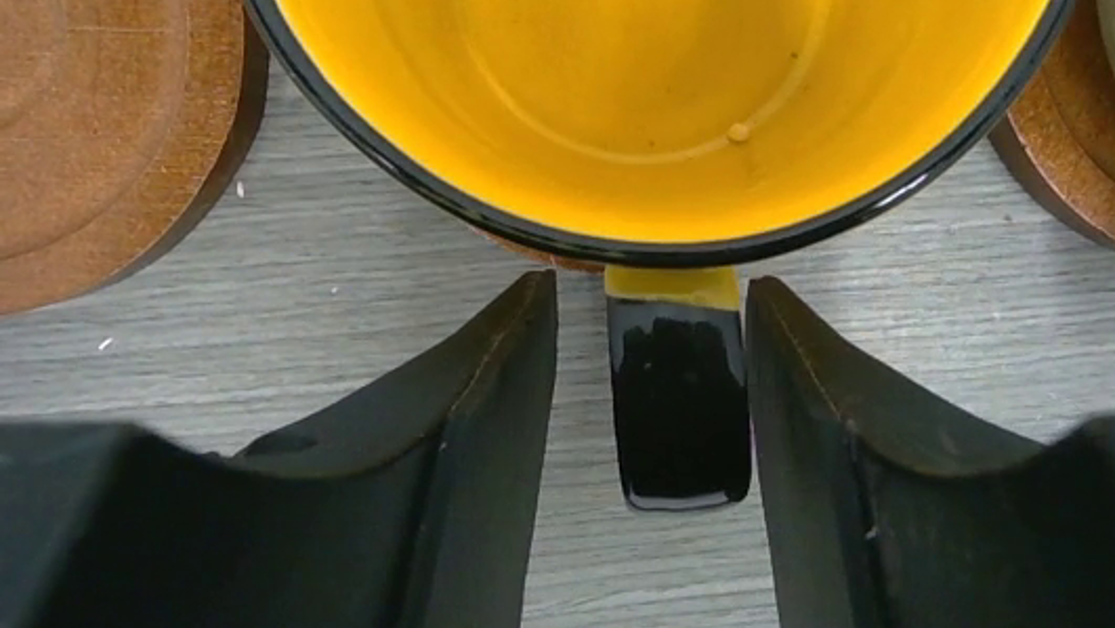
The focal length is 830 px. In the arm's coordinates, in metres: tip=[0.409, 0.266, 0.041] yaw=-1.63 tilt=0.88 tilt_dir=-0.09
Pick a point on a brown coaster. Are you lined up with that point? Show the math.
Brown coaster: at (133, 59)
Spot straight below the gripper: (648, 293)
Offset right in the picture ≈ -0.100 m
Offset up in the picture ≈ 0.043 m
Picture right, in the arm's axes = (cos(yaw), sin(yaw)) = (cos(-1.63), sin(-1.63)) = (-0.059, -0.998)
Picture up, in the arm's axes = (-sin(yaw), cos(yaw)) = (0.998, -0.059)
Move = offset right × picture right + offset up × picture up = -0.100 × (-0.059, -0.998) + 0.043 × (0.998, -0.059) = (0.049, 0.097) m
Target = tip + move = (0.409, 0.266) + (0.049, 0.097) = (0.458, 0.363) m
Distance to move = √(0.049² + 0.097²) = 0.109 m
Lined up (within 0.02 m)? 0.109 ≥ 0.02, so no
